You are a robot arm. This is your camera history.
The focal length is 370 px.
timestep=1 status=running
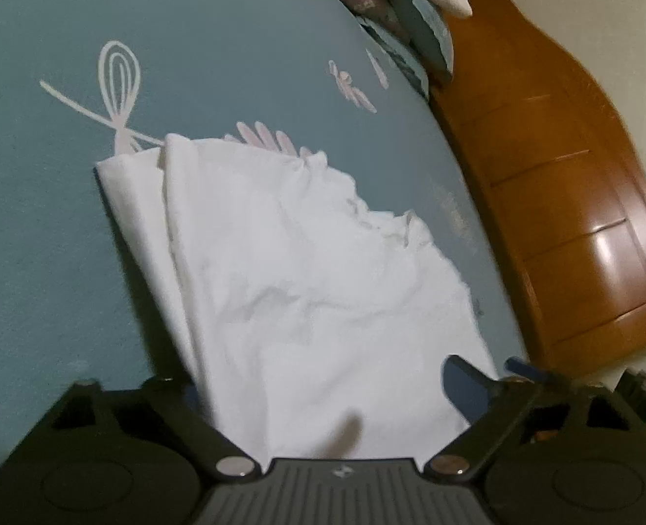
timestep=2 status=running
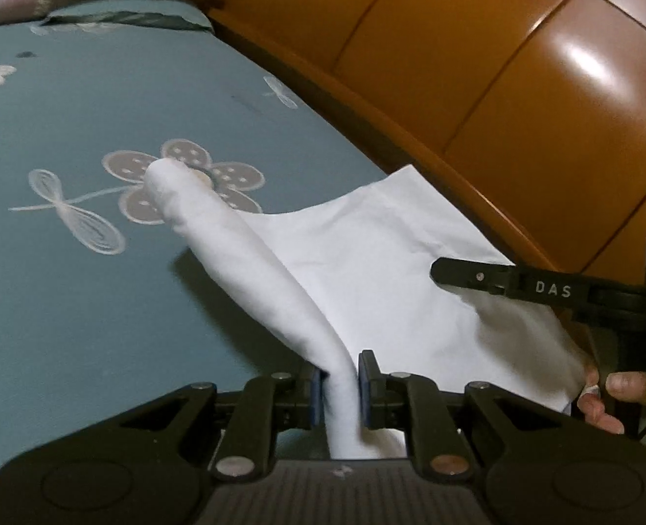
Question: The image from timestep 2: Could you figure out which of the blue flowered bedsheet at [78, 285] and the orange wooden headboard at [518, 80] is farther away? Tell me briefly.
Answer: the orange wooden headboard

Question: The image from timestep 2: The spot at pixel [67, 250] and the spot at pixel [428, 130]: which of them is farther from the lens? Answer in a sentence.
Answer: The spot at pixel [428, 130] is the farther one.

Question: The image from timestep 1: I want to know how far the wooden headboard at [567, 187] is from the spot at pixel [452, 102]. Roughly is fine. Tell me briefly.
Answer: Estimated: 53 centimetres.

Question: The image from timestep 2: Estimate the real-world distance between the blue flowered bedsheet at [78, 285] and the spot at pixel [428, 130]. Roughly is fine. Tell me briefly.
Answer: Estimated: 48 centimetres.

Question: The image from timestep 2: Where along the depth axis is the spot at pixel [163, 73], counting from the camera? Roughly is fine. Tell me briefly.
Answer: Estimated at 47 centimetres.

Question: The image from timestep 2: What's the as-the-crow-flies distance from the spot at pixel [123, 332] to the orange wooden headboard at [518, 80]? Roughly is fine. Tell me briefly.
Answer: Just about 53 centimetres.

